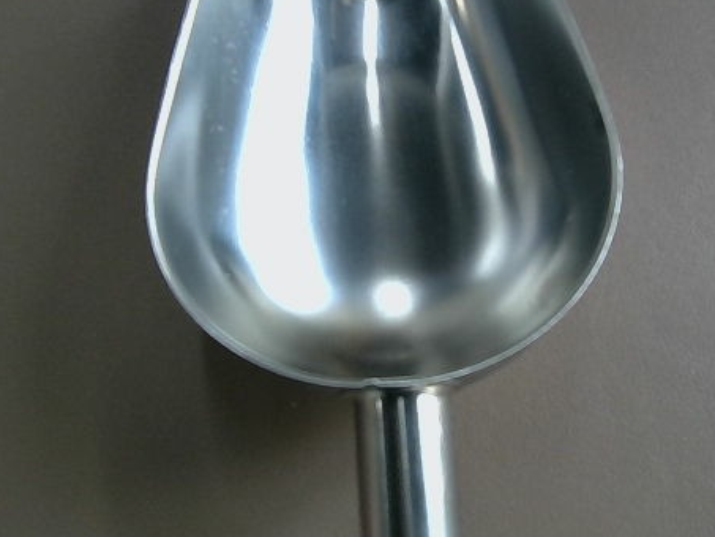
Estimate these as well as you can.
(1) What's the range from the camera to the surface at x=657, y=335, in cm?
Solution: approximately 17.9 cm
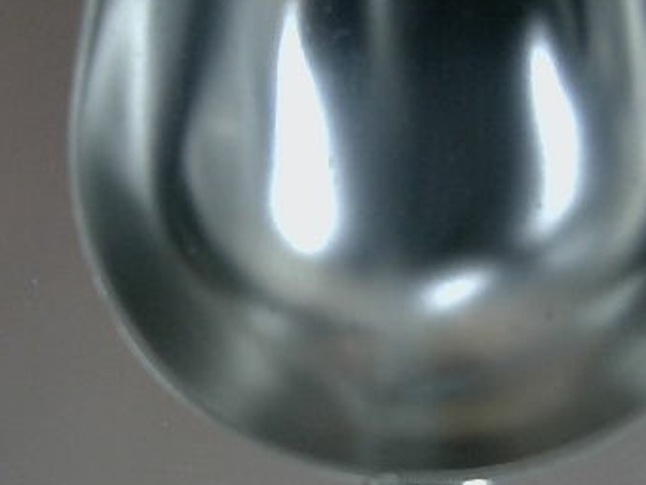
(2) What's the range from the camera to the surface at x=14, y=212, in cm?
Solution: approximately 35.0 cm
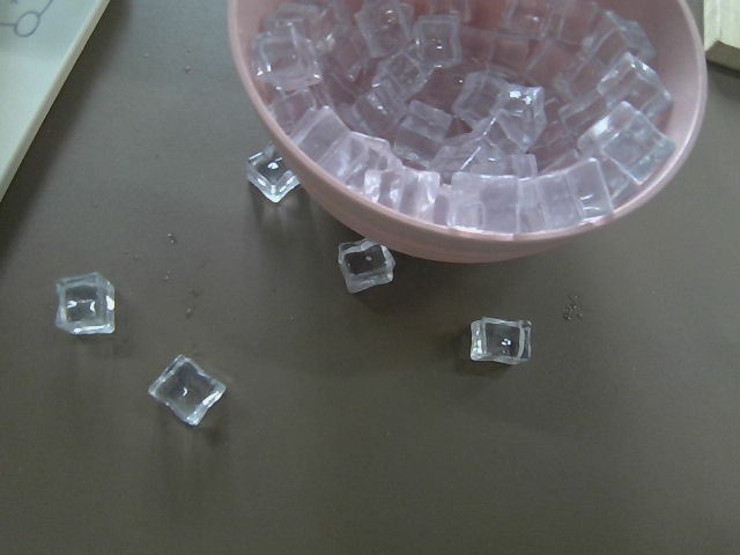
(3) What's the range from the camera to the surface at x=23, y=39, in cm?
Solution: approximately 31.5 cm
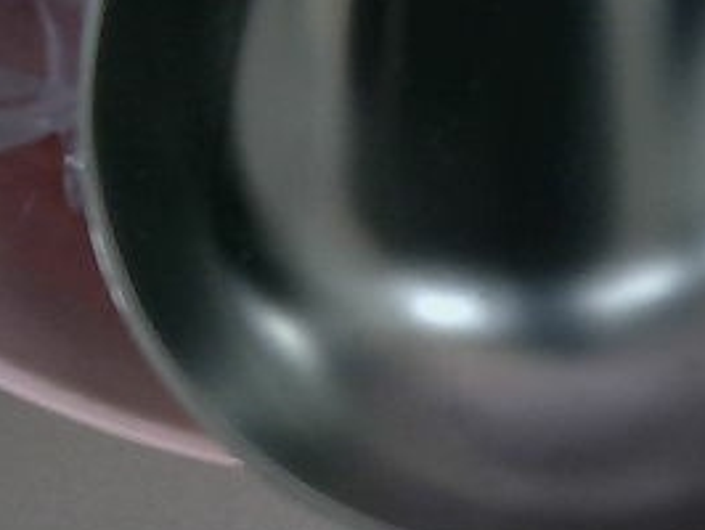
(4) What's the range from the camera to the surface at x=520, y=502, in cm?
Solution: approximately 11.3 cm
